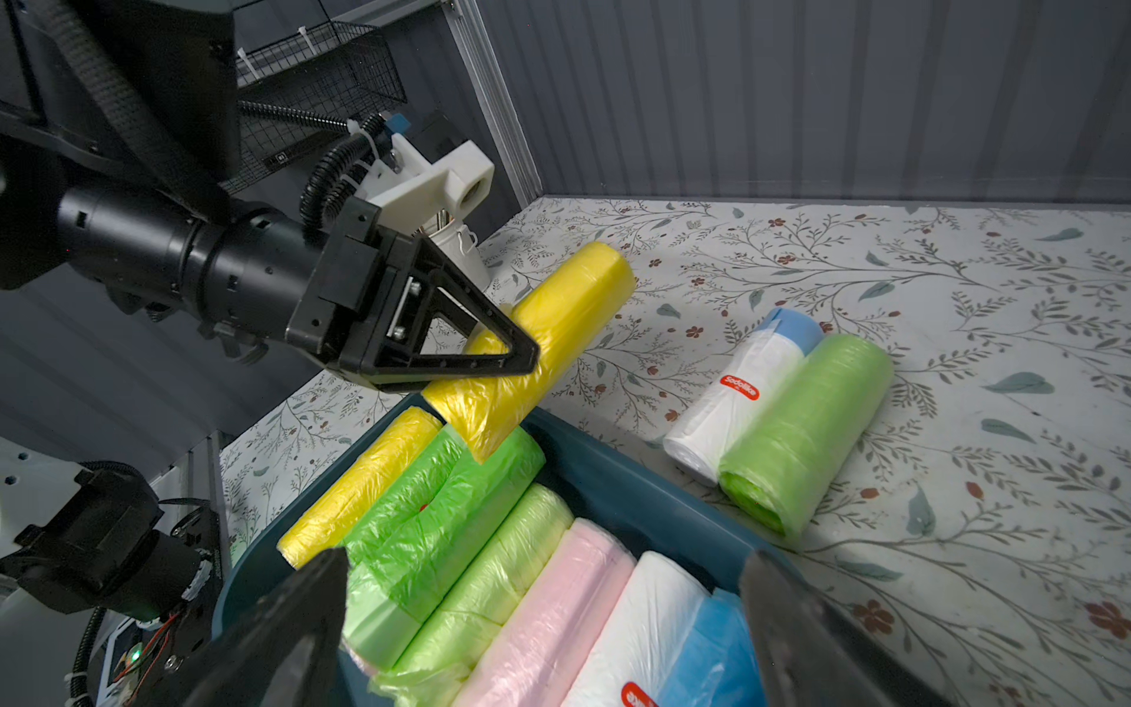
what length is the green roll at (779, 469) I'd put the green roll at (779, 469) at 135mm.
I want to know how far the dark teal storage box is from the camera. The depth is 276mm.
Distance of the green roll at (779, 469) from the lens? It's roughly 232mm from the lens.
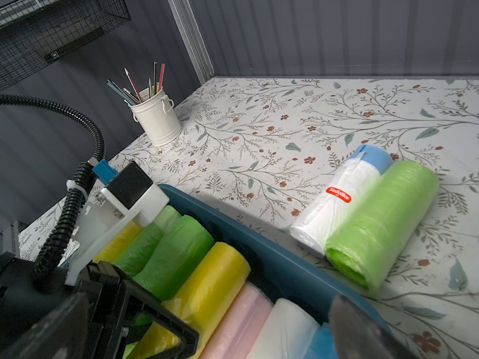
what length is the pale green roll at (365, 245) I'd put the pale green roll at (365, 245) at 136mm.
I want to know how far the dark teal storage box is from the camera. The depth is 236mm.
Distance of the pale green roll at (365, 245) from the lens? It's roughly 226mm from the lens.
